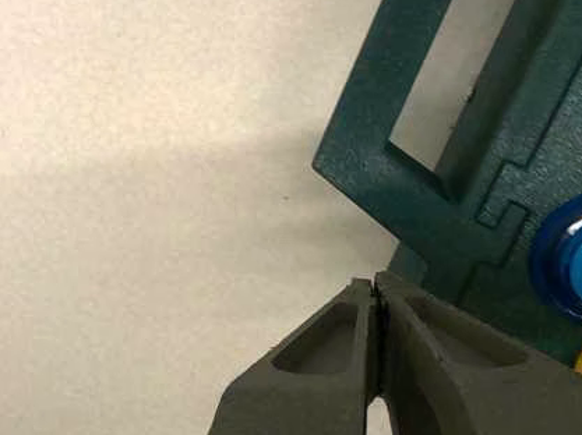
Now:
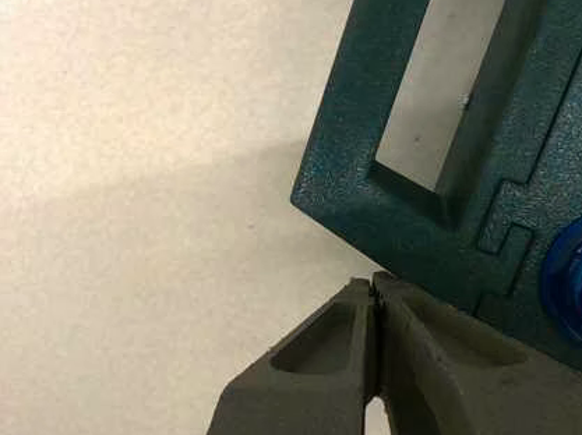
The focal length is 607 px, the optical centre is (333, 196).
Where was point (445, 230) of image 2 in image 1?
moved
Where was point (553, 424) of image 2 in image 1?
on the gripper
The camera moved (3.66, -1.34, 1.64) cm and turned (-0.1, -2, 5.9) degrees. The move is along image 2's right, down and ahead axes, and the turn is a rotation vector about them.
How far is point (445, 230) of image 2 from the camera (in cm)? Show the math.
Same point in image 1: it moved, so can't triangulate
Depth by eye ≈ 12.8 cm
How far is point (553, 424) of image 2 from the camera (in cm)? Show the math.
Same point in image 1: it moves with the camera, so can't triangulate
Depth by eye ≈ 7.2 cm
